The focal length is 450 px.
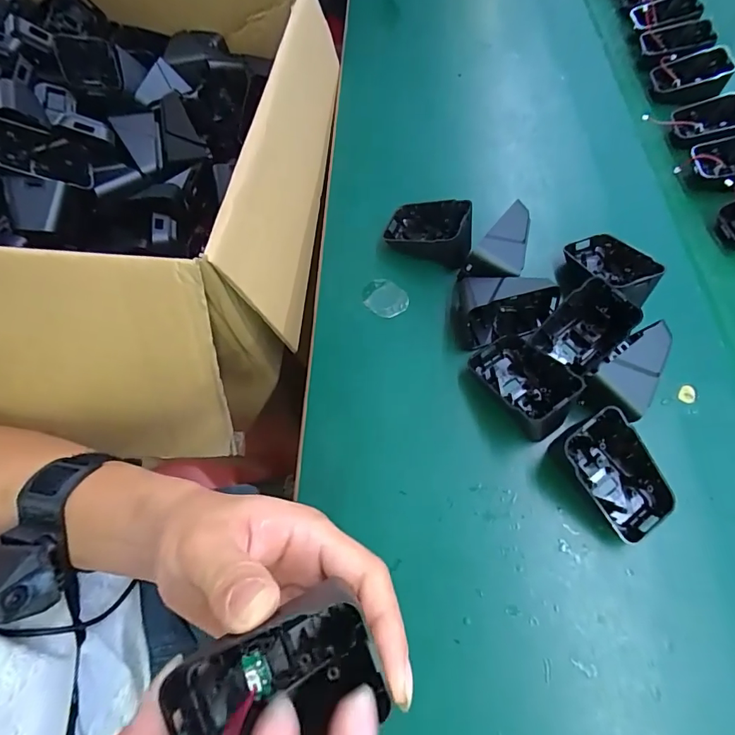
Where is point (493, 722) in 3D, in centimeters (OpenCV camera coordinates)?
(6.5, 17.4, 23.5)

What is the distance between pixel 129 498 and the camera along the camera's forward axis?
273 millimetres

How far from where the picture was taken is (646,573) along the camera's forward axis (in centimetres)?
24.9

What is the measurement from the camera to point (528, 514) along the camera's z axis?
0.889 feet

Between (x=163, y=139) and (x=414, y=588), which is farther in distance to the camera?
(x=163, y=139)

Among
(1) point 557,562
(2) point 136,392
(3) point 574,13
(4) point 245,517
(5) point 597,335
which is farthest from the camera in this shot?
(3) point 574,13

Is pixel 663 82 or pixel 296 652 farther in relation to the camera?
pixel 663 82

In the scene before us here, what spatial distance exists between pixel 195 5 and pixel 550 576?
24.26 inches

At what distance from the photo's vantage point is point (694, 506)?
0.855 feet

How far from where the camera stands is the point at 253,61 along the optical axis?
0.495m

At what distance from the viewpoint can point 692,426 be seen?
277mm

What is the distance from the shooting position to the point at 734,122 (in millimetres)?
358

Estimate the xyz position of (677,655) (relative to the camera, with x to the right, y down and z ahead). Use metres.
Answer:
(0.163, 0.148, 0.234)

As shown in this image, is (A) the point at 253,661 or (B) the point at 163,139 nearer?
(A) the point at 253,661

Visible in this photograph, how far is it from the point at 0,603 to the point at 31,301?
0.171 m

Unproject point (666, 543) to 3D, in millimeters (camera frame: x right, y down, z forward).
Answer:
(174, 100, 253)

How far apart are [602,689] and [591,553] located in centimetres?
6.2

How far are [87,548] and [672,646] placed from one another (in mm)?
323

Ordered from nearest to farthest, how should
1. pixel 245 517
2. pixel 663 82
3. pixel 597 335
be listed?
1. pixel 245 517
2. pixel 597 335
3. pixel 663 82

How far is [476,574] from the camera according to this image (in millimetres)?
262

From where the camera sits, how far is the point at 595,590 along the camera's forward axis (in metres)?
0.250

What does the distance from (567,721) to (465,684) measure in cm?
5.2

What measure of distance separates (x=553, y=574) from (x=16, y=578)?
0.924 feet
